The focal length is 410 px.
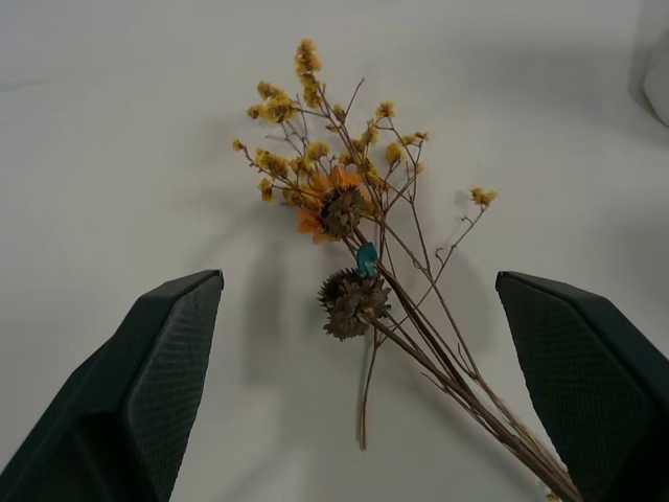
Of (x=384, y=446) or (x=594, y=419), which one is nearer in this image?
(x=594, y=419)

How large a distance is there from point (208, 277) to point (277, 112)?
0.156 meters

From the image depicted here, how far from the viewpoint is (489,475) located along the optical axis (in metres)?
0.159

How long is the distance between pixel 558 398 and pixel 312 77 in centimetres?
21.4

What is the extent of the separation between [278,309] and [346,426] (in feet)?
0.202

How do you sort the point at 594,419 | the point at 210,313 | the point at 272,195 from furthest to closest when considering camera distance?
the point at 272,195
the point at 210,313
the point at 594,419

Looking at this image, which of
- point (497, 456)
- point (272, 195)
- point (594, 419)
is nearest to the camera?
point (594, 419)

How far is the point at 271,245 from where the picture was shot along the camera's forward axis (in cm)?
21.4

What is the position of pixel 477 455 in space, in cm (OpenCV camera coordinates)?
(5.7, 8.1, 16.2)

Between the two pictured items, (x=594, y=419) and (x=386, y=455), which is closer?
(x=594, y=419)

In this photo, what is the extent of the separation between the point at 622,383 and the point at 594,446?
1.4 cm

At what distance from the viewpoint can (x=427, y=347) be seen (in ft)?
0.597

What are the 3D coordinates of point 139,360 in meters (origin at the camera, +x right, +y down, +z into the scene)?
(-0.030, 0.017, 0.064)

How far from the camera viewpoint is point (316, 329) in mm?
192

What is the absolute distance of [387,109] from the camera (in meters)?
0.233

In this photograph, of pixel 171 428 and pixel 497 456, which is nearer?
pixel 171 428

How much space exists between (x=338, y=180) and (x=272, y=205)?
4.3 centimetres

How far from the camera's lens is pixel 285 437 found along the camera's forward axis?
174 millimetres

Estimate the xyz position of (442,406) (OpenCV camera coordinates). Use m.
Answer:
(0.046, 0.065, 0.172)

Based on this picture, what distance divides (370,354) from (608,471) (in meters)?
0.123

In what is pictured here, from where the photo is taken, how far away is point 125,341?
0.067m

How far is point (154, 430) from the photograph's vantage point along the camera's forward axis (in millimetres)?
65

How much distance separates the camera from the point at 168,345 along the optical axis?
71 millimetres
